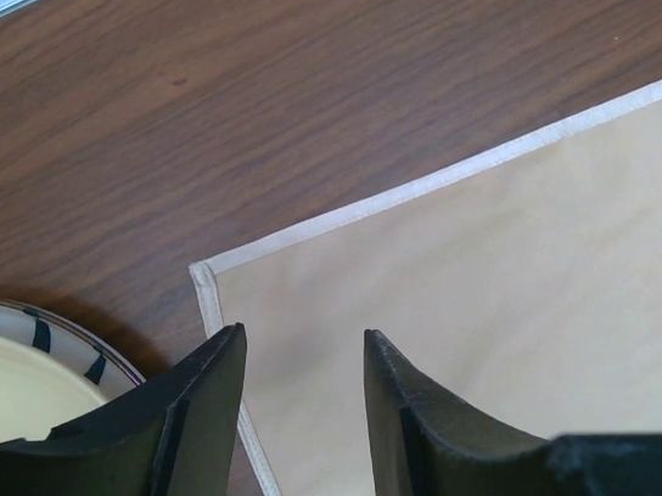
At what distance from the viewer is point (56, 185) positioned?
21.0cm

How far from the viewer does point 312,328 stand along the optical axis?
21.1 centimetres

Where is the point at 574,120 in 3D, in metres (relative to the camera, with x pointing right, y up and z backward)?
(0.109, 0.057, -0.212)

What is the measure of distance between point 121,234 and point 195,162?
0.151 feet

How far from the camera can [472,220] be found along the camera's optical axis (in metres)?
0.212

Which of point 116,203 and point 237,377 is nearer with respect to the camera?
point 237,377

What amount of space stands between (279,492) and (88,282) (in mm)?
128

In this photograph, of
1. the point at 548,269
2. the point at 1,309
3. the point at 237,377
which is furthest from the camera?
the point at 548,269

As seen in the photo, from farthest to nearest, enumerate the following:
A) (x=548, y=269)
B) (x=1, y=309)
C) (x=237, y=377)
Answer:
(x=548, y=269) → (x=1, y=309) → (x=237, y=377)

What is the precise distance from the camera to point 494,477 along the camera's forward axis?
40 mm

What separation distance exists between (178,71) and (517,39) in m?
0.151

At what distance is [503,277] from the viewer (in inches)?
8.37

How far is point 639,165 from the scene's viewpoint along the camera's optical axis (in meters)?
0.213

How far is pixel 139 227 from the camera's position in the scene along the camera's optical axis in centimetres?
21.0

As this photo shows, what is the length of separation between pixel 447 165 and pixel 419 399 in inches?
5.68

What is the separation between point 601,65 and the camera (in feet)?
0.698

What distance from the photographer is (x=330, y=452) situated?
0.692ft

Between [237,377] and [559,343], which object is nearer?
[237,377]

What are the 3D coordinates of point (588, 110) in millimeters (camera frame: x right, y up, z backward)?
(115, 62, -213)

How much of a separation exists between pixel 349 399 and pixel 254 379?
0.143 feet

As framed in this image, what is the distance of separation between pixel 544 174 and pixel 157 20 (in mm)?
185

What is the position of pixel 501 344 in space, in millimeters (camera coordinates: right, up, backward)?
(77, -44, -213)

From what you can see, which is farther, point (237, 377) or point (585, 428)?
point (585, 428)
